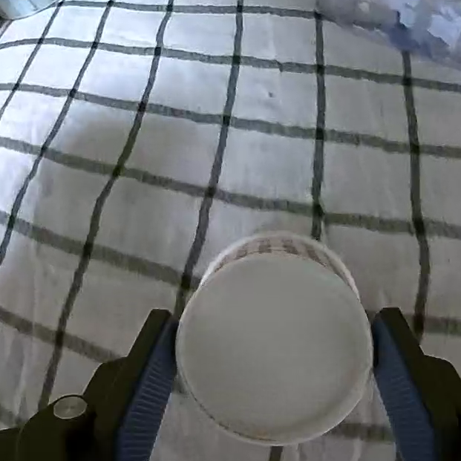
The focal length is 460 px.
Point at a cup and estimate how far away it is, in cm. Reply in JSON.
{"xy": [273, 333], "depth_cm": 10.9}
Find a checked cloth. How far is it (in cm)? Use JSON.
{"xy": [87, 149], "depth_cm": 27.7}
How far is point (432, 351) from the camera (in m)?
0.199
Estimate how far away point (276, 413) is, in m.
0.103
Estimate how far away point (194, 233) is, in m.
0.241
